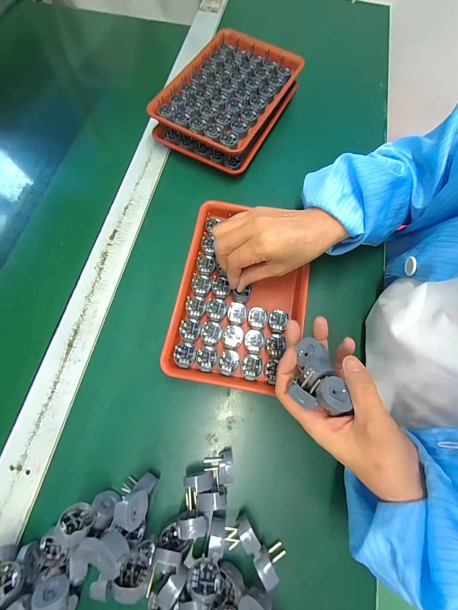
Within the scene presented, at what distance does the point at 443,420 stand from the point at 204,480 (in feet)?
0.74

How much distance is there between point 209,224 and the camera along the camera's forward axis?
36.6 centimetres

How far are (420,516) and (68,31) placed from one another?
108.4 centimetres

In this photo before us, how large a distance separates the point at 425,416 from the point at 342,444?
0.325ft

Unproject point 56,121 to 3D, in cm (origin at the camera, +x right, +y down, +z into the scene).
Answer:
(-51.8, -56.0, 79.3)

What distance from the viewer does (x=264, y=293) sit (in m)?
0.35

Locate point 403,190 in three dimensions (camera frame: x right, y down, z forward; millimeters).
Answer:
(195, -129, 285)

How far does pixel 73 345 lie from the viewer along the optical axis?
0.33 meters

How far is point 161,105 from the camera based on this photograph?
1.249 feet

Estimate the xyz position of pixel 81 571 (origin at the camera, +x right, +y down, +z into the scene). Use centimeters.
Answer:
(-12.8, 23.1, 24.8)

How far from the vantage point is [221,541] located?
0.834 ft

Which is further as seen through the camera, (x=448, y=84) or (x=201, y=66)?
(x=448, y=84)

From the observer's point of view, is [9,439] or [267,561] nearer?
[267,561]

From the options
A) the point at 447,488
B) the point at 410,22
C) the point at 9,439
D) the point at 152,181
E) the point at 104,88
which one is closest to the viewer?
the point at 447,488

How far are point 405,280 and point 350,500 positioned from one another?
226mm

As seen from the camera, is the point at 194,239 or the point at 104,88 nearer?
the point at 194,239

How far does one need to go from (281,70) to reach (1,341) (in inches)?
24.88

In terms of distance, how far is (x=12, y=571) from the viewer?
0.781 ft

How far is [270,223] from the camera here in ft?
0.88

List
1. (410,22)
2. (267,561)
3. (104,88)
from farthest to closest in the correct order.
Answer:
(104,88), (410,22), (267,561)

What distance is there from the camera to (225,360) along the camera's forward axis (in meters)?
0.32

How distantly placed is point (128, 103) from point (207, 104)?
0.60 m

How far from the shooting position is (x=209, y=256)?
35.4cm
